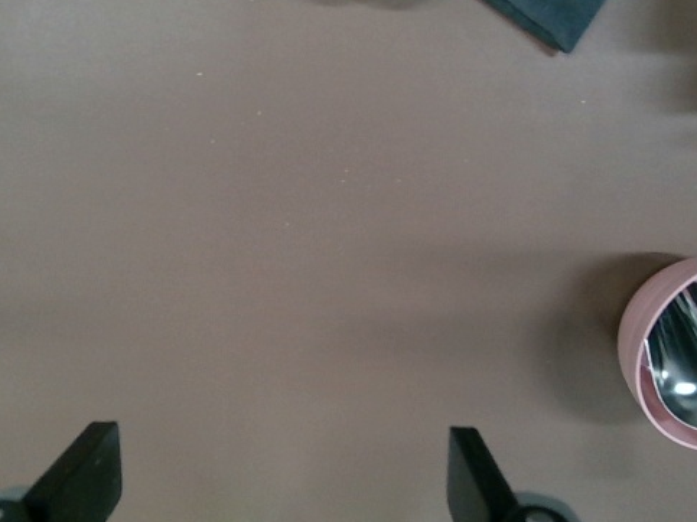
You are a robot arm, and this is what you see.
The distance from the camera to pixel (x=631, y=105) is 55.4 cm.
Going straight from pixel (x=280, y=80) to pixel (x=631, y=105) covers 34.6 cm.
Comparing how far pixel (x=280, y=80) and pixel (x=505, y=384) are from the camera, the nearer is pixel (x=280, y=80).
